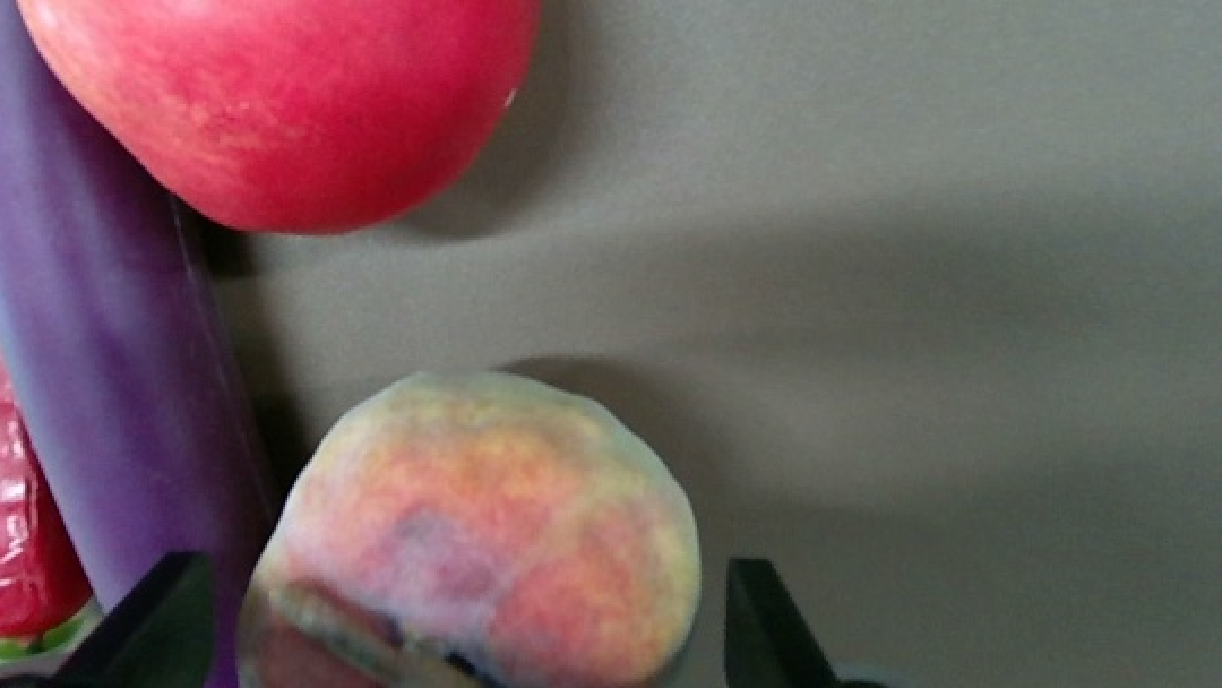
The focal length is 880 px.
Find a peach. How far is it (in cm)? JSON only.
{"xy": [471, 605], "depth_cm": 11.9}
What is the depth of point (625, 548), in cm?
12.3
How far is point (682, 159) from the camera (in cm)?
16.9
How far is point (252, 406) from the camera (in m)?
0.19
